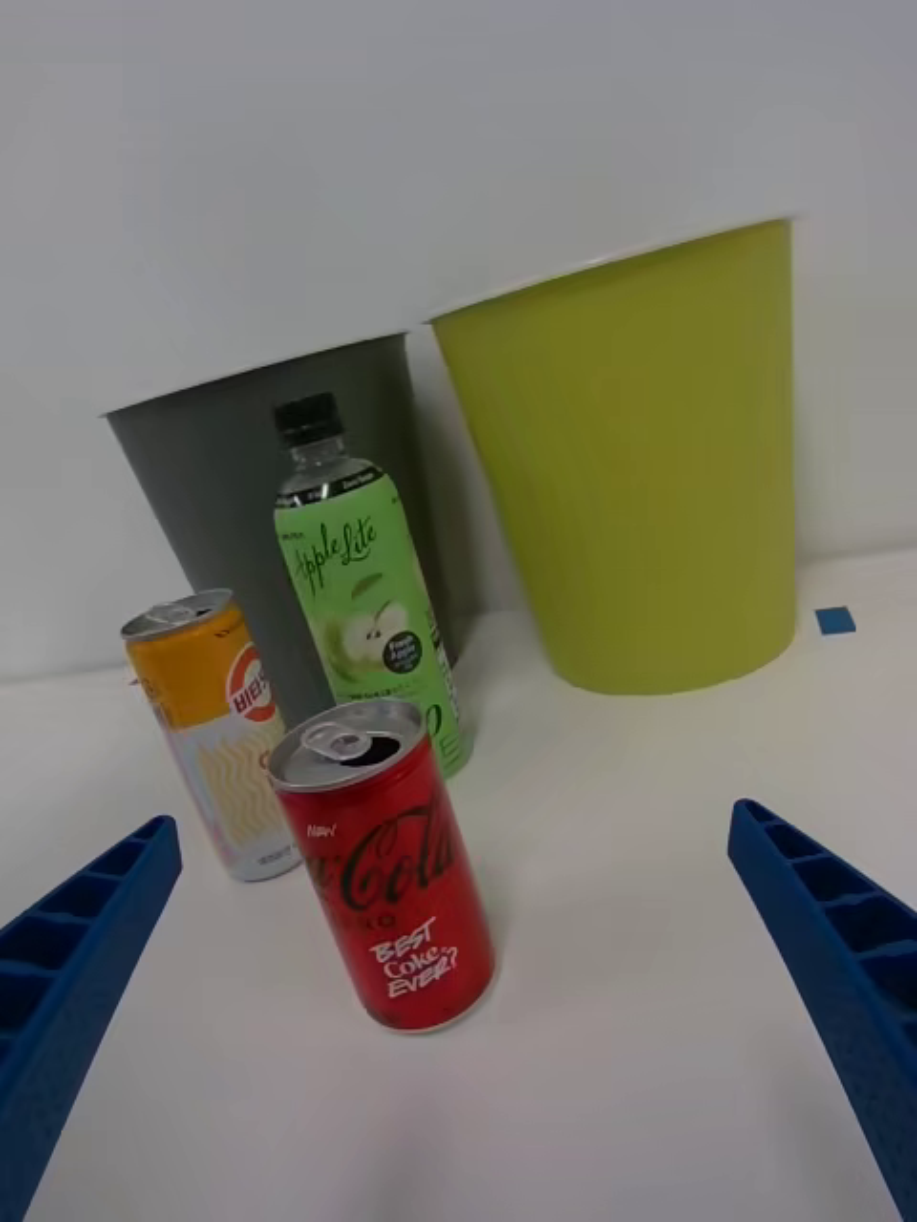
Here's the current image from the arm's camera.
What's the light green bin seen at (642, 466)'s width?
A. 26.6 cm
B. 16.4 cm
B. 16.4 cm
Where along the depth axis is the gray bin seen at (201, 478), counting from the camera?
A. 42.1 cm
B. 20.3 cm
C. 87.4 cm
A. 42.1 cm
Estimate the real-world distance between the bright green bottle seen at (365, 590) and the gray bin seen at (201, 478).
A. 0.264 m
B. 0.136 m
B. 0.136 m
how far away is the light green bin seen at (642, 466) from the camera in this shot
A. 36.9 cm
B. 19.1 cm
A. 36.9 cm
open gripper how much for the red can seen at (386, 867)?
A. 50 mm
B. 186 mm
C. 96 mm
A. 50 mm
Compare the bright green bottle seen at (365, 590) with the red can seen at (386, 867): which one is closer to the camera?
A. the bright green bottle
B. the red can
B. the red can
